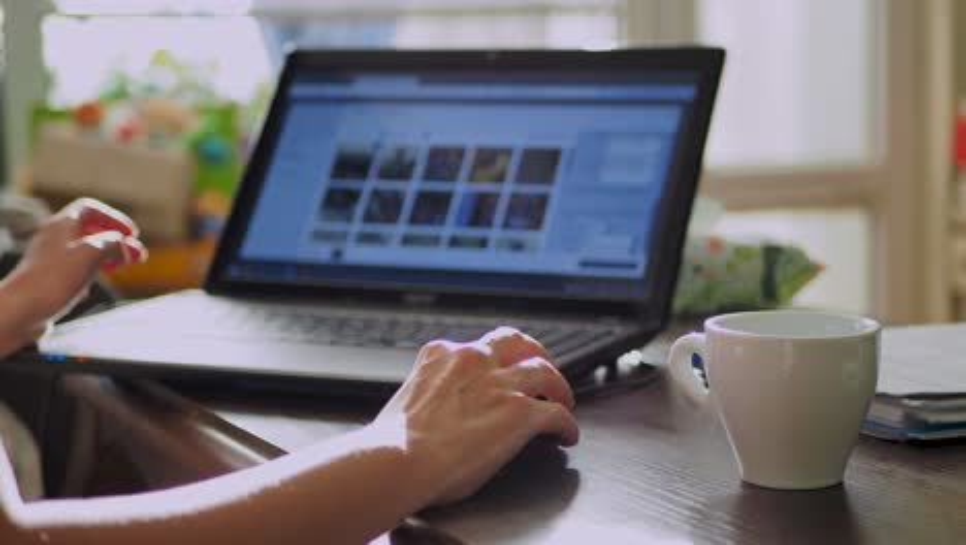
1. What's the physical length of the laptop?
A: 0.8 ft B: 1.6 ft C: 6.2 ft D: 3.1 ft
B
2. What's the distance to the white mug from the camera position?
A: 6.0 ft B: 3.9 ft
B
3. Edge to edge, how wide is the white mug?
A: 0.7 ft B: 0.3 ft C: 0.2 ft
B
